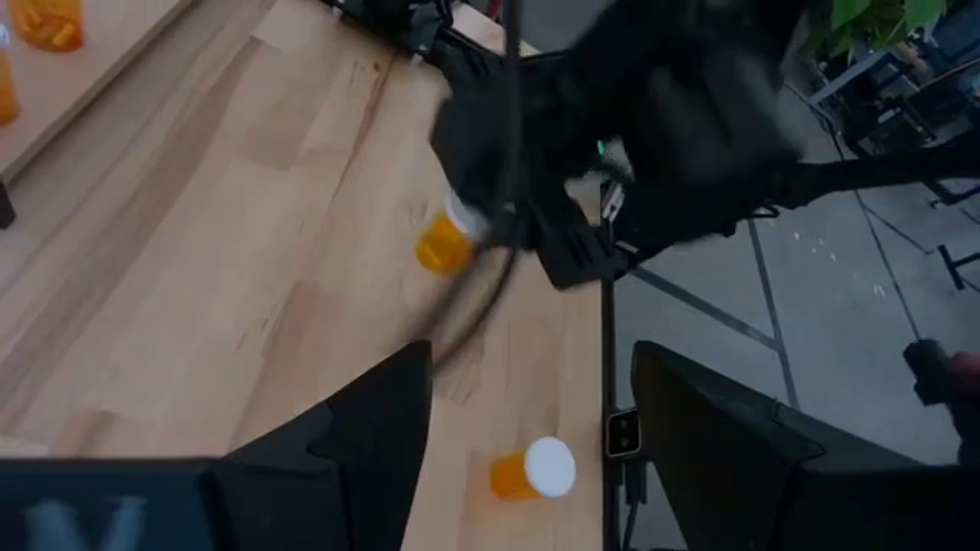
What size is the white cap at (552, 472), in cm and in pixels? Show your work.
Real size ≈ 4.4 cm
Edge pixels: (537, 442), (563, 494)
Size in the image = √((563 - 537)² + (494 - 442)²) = 58 px
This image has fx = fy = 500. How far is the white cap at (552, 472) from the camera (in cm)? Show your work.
Distance from the camera = focal length × real size / size in the image = 500 × 4.4 / 58 = 37.9 cm
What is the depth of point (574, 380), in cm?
53.4
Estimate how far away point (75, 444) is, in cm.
30.2
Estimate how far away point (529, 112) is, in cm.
28.2
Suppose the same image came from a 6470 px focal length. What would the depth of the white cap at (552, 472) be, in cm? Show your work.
Distance from the camera = focal length × real size / size in the image = 6470 × 4.4 / 58 = 490.8 cm
